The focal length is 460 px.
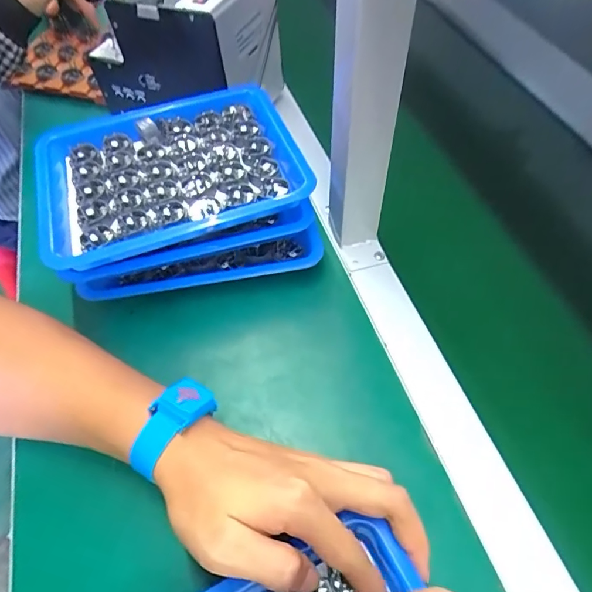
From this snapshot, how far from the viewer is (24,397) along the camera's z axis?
31.1 cm

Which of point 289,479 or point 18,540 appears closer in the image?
point 289,479

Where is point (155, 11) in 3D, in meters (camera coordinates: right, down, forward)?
(-0.133, -0.269, 0.433)

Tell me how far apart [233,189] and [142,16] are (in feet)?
0.71

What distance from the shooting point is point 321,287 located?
0.42 metres

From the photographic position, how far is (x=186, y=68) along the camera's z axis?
481mm

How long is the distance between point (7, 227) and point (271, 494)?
2.495 feet

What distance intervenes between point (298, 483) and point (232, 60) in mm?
396

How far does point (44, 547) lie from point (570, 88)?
1.03m

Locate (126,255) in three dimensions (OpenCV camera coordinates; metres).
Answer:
(-0.133, -0.032, 0.360)

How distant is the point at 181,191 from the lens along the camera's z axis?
1.283 feet

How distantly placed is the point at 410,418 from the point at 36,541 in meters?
0.27

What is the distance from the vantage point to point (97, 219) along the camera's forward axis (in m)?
0.37

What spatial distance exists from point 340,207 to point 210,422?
0.27 m

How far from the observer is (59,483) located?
32.5cm

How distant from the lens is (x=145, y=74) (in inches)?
20.15

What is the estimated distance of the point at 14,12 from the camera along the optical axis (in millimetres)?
482

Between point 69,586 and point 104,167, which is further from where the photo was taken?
point 104,167

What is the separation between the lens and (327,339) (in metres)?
0.39

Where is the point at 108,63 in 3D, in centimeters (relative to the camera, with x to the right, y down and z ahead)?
(-21.3, -26.4, 52.0)

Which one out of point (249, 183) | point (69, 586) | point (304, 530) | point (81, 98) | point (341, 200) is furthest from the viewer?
point (81, 98)

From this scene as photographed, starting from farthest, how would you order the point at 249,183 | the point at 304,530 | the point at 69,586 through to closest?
the point at 249,183, the point at 69,586, the point at 304,530

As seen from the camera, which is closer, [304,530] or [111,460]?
[304,530]
